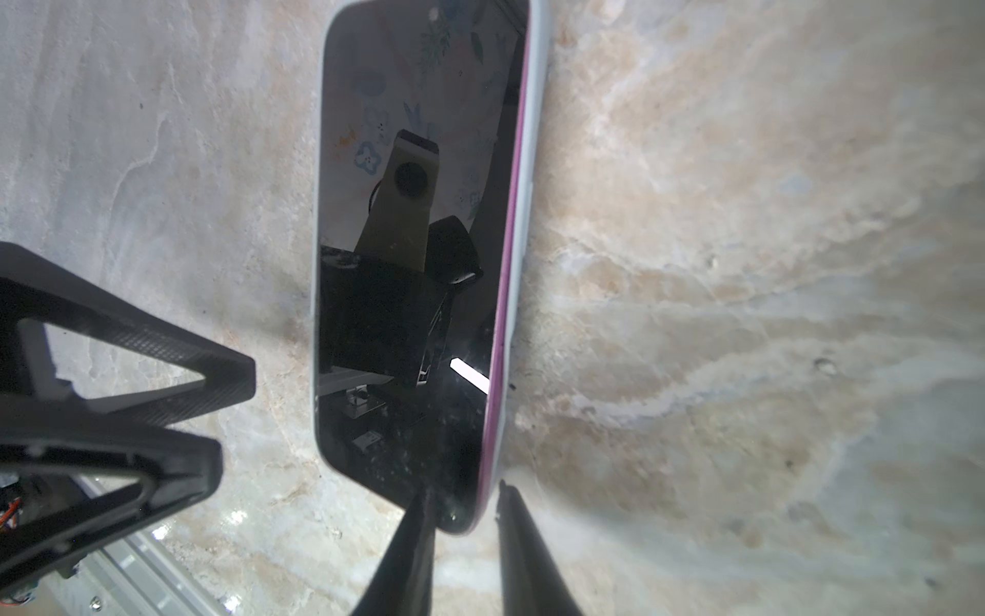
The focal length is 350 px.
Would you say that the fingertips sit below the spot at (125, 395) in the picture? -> yes
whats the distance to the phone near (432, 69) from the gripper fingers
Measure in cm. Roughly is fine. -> about 12 centimetres
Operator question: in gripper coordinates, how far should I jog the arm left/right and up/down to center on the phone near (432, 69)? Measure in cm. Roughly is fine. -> left 1 centimetre and up 10 centimetres
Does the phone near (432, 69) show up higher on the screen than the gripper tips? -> yes
